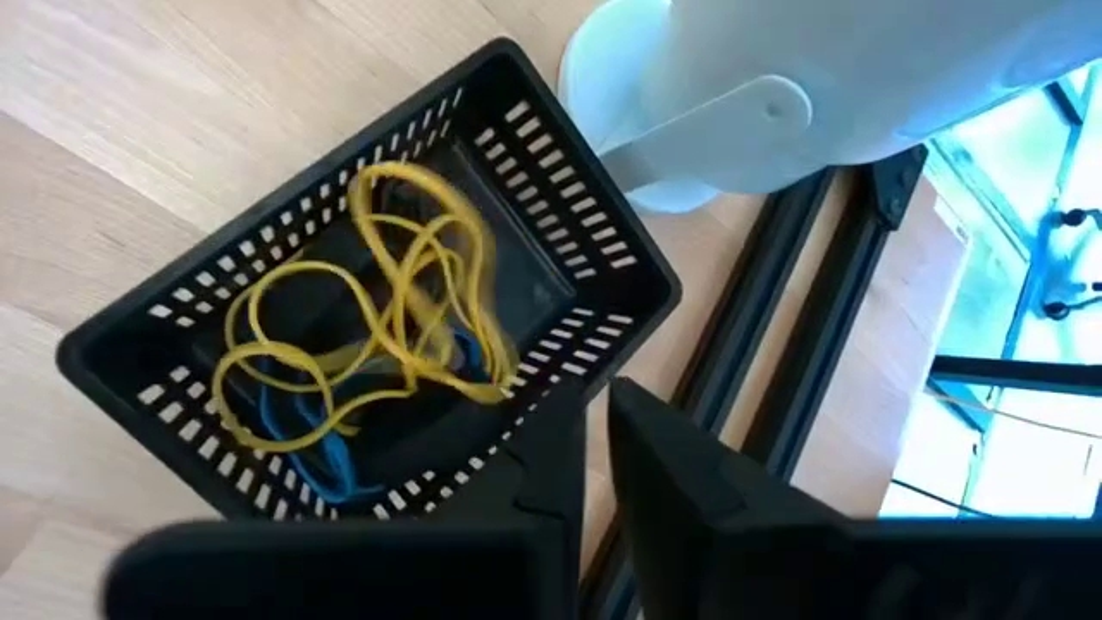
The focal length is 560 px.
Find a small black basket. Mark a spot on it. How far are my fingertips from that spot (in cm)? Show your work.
Where the fingertips would meet: pixel (602, 403), depth ≈ 10.9 cm
Small black basket: pixel (588, 281), depth ≈ 24.0 cm
Ahead = object depth - fingertip depth = 24.0 - 10.9 = 13.1 cm
Right of the fingertips ≈ 0.6 cm
Down from the fingertips ≈ -3.0 cm
Total distance = sqrt(ahead^2 + right^2 + down^2) = sqrt(13.1^2 + 0.6^2 + (-3.0)^2) = 13.5 cm
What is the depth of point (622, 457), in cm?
9.4
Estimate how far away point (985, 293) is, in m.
1.98
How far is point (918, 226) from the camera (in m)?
0.37
